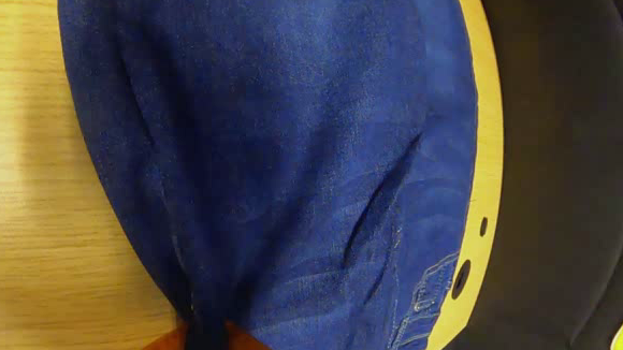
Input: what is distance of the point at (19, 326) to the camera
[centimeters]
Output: Relative to the camera, the point at (19, 326) sits at a depth of 7.2cm.
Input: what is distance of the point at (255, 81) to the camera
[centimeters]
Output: Relative to the camera, the point at (255, 81) sits at a depth of 12.0cm.
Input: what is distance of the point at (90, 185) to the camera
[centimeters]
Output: Relative to the camera, the point at (90, 185) sits at a depth of 8.7cm.
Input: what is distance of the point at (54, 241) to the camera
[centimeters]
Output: Relative to the camera, the point at (54, 241) sits at a depth of 8.2cm.
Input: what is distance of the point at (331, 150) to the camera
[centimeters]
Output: Relative to the camera, the point at (331, 150) sits at a depth of 14.9cm.
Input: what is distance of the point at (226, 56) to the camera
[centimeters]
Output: Relative to the camera, the point at (226, 56) sits at a depth of 11.1cm.
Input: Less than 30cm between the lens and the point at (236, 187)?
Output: yes
